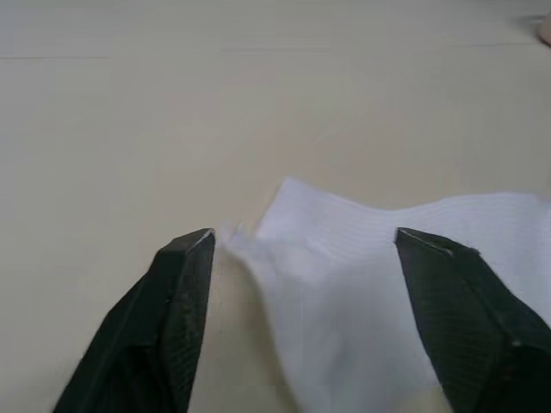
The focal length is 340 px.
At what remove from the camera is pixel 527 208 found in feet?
0.594

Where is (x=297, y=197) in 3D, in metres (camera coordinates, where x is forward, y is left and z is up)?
(0.163, -0.011, 0.004)

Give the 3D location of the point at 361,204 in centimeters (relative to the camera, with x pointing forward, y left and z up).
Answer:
(16.6, -4.2, 0.0)

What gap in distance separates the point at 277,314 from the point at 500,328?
7.4 cm

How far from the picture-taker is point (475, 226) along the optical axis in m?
0.167

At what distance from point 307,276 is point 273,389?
0.141ft

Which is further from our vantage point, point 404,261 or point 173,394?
point 404,261

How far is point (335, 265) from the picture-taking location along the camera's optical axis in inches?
5.45

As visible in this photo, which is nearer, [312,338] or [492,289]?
[492,289]

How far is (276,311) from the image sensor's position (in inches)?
4.66

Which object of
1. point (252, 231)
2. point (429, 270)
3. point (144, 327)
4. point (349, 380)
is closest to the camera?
point (144, 327)

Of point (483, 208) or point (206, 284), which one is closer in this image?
point (206, 284)

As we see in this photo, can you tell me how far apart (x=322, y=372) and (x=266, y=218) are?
6.7 centimetres

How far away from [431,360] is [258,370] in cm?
5.2

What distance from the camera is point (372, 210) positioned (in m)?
0.164

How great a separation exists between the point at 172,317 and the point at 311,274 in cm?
7.9

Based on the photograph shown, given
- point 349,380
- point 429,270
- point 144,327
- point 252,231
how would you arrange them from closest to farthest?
point 144,327 → point 429,270 → point 349,380 → point 252,231

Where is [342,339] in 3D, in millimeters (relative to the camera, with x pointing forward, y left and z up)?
(116, -23, -46)

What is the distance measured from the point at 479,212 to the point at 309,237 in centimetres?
9.4

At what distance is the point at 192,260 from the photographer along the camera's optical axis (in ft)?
0.247

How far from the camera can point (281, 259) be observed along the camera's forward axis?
0.448 ft

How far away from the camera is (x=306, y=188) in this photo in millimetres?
168

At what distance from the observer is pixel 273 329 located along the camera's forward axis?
0.114m
